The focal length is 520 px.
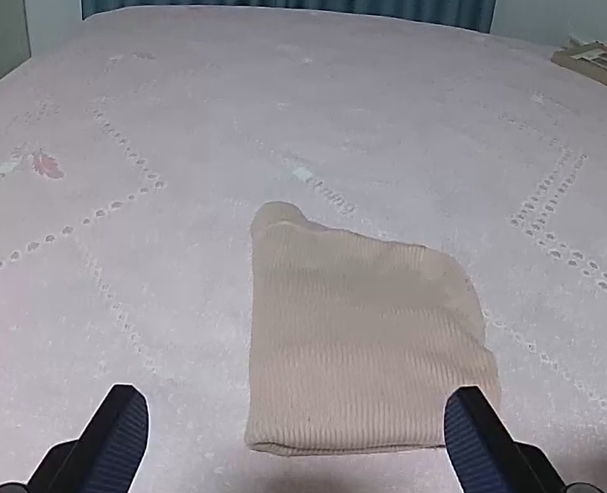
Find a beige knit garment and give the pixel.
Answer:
(355, 333)

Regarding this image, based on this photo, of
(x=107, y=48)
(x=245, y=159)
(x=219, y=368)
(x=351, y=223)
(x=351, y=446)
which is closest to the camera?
(x=351, y=446)

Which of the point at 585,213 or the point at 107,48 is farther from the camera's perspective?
the point at 107,48

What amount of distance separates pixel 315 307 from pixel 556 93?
1058mm

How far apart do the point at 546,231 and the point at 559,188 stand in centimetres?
14.5

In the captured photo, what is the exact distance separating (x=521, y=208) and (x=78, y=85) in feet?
2.797

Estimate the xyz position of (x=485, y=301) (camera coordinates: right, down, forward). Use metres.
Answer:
(0.192, 0.058, 0.520)

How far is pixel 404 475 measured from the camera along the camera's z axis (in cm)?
34.4

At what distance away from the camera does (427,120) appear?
89.7 centimetres

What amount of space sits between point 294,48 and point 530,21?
146.9 centimetres

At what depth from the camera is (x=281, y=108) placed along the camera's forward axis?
875mm

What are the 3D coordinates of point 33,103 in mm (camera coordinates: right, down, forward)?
(-519, -279, 873)

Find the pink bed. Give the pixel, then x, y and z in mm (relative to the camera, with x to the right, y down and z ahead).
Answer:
(37, 266), at (-287, 20, 505)

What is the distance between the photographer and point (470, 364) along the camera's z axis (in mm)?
378

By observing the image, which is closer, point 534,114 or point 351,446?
point 351,446

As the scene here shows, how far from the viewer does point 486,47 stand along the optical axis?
1435 mm

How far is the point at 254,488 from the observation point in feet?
1.087

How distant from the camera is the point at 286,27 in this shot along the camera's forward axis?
136.6 cm

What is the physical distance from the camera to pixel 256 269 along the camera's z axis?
0.495m
